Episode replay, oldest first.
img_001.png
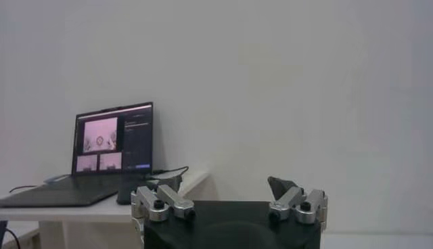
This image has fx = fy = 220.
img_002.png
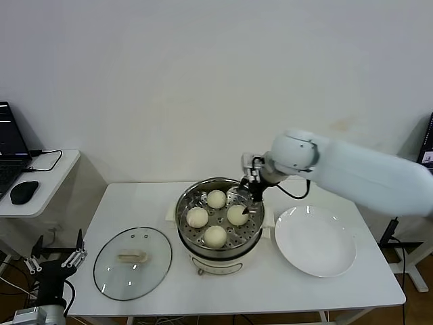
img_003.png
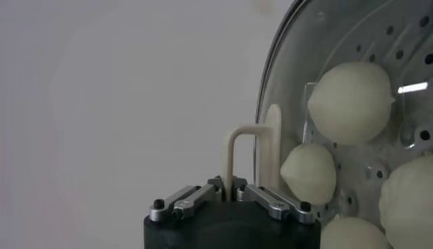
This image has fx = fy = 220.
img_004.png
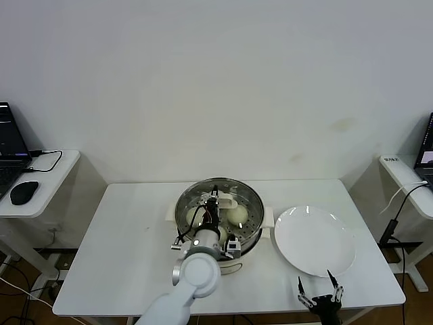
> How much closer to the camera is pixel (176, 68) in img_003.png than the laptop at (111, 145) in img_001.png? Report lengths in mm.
281mm.
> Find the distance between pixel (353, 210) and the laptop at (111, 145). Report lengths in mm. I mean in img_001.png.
802mm.
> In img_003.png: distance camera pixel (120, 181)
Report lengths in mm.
518mm.
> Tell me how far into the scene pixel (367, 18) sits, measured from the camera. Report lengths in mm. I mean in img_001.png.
604mm.
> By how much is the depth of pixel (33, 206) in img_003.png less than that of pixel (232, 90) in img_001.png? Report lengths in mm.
209mm.
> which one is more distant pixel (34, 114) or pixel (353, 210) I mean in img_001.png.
Pixel (34, 114).
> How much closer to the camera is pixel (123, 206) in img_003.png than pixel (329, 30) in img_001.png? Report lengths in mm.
116mm.
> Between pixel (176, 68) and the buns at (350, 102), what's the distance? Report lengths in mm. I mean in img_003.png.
409mm.
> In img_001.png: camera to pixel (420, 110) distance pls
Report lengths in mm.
569mm.
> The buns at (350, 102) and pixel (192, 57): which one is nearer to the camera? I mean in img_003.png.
The buns at (350, 102).
